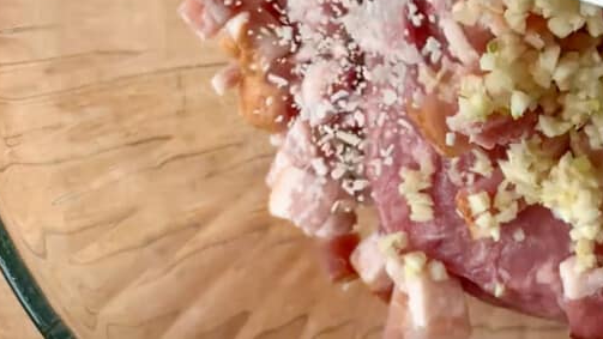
Between the diced bacon piece @ [306, 189] and the spot at [187, 238], what's the distance, in millimeters? Number only.
25
Work out how far the diced bacon piece @ [306, 189] is from the camera's viewpoint. In millimeters, please. Number only.
241
Need depth of the spot at [187, 238] from the camera. In millimeters, please. Number only.
253
How far is the spot at [284, 117] from where the picture was taken, in millimeters? Number only.
241
Determine whether the spot at [142, 226] or the spot at [586, 107] is closer to the camera.
spot at [586, 107]
